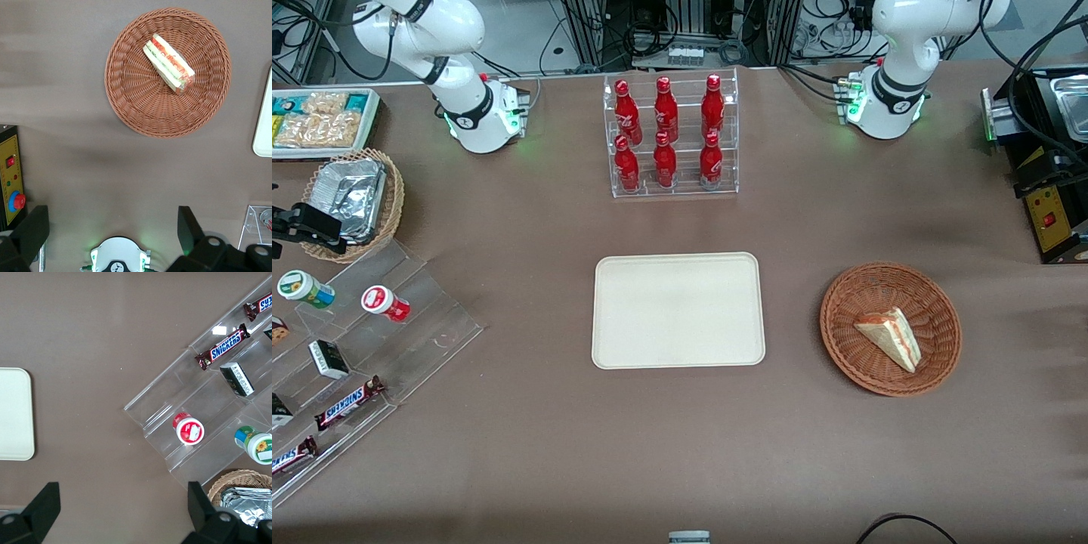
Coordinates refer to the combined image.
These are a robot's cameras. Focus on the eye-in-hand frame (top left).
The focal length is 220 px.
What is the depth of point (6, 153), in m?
0.559
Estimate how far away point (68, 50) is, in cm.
55.0
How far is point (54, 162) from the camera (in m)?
0.647
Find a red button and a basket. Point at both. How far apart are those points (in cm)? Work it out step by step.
Red button: at (10, 162), depth ~ 58.3 cm
Basket: at (129, 96), depth ~ 57.0 cm
Gap across the image ~ 36.3 cm
Depth gap = 58.3 - 57.0 = 1.3 cm
Total distance = sqrt(gap across the image**2 + depth gap**2) = sqrt(36.3**2 + 1.3**2) = 36.3 cm
